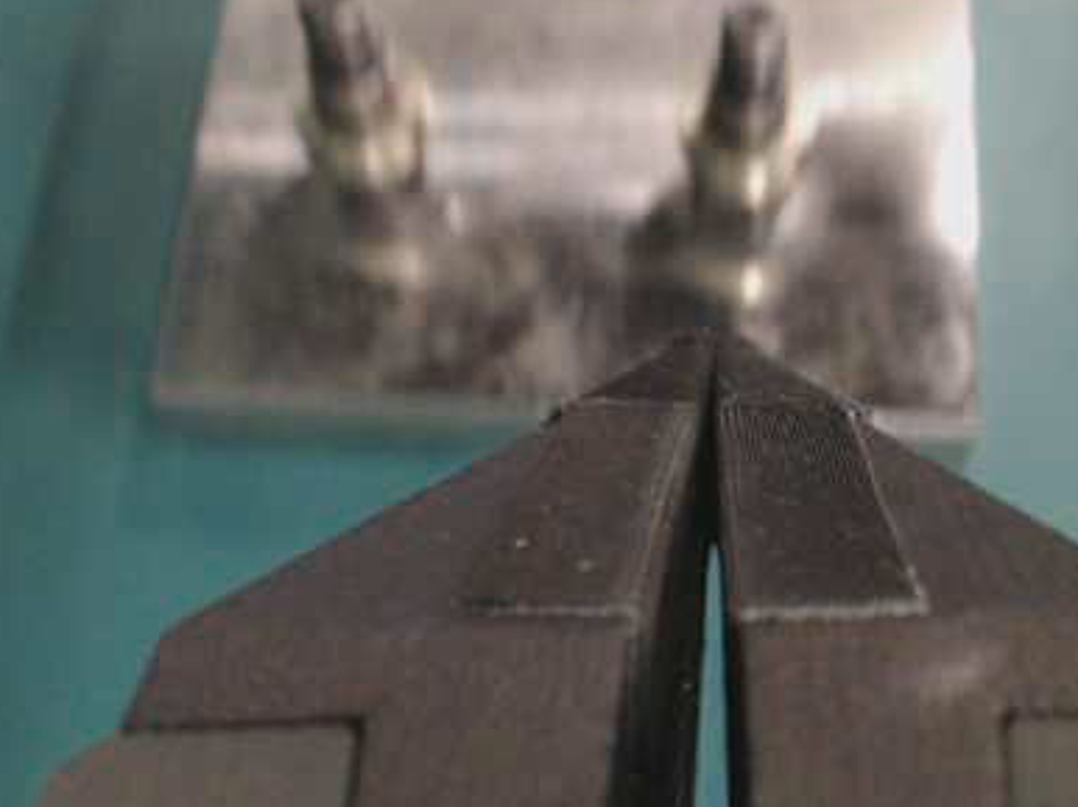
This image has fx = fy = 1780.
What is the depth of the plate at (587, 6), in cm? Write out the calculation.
Actual span ≈ 14.8 cm
Opposite edges: (190, 170), (979, 219)
Span in pixels = sqrt((979 - 190)^2 + (219 - 170)^2) = 791 px
Depth = focal length * actual span / span in pixels = 1780 * 14.8 / 791 = 33.3 cm
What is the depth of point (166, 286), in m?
0.345
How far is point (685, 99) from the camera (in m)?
0.343
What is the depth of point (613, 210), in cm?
33.1
